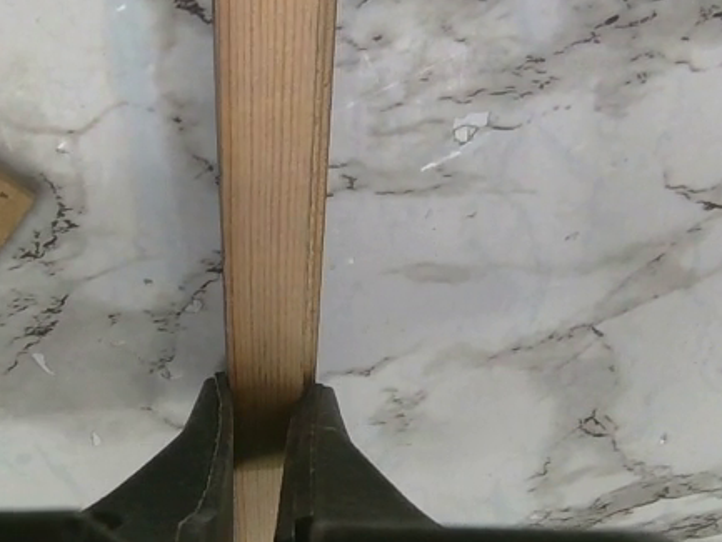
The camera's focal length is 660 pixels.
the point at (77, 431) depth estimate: 5.8 inches
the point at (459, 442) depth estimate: 7.1 inches
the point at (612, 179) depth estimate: 5.8 inches
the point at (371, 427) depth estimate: 6.7 inches
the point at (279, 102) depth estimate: 3.9 inches
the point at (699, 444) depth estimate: 8.1 inches
